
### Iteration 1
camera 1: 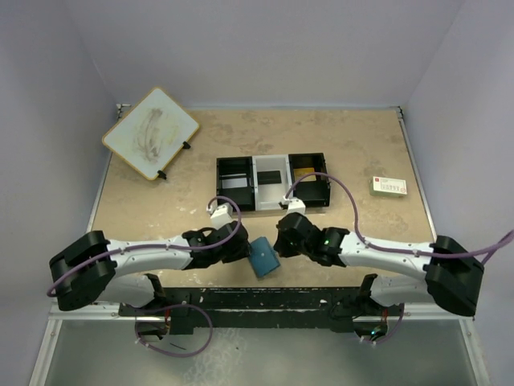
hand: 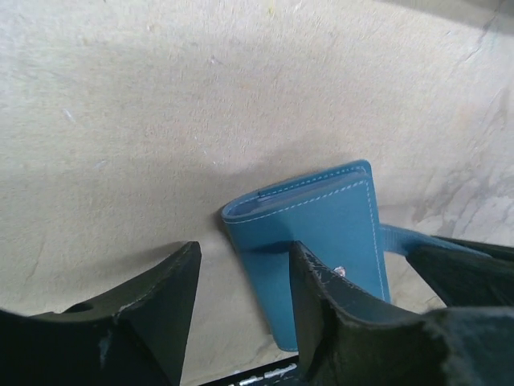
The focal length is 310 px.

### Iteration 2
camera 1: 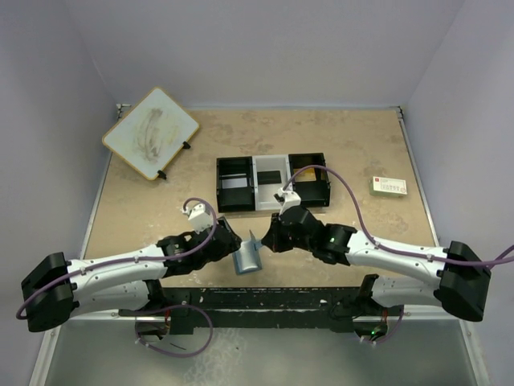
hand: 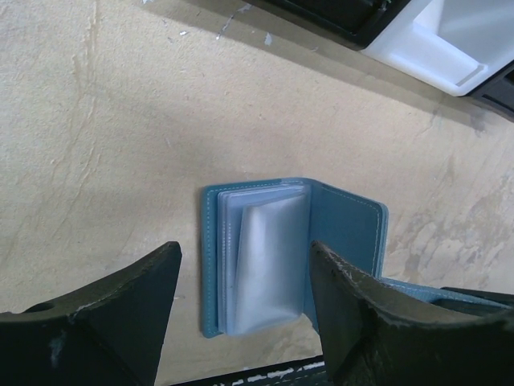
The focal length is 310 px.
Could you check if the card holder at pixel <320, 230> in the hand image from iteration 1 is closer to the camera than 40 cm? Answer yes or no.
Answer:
yes
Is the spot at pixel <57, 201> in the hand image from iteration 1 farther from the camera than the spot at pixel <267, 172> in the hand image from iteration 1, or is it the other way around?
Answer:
spot at pixel <267, 172> in the hand image from iteration 1
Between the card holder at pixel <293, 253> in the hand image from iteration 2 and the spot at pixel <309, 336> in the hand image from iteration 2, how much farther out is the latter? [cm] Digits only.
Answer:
5.8
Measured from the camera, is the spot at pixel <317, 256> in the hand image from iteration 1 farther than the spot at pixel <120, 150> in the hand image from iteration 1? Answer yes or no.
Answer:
yes
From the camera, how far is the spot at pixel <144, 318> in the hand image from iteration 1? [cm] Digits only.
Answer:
7.4
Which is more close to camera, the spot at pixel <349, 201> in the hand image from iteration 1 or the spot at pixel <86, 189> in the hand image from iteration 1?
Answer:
spot at pixel <86, 189> in the hand image from iteration 1
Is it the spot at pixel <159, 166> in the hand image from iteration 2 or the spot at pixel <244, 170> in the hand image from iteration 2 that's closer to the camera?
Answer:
spot at pixel <159, 166> in the hand image from iteration 2
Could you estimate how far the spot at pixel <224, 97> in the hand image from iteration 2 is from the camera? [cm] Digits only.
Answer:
18.4
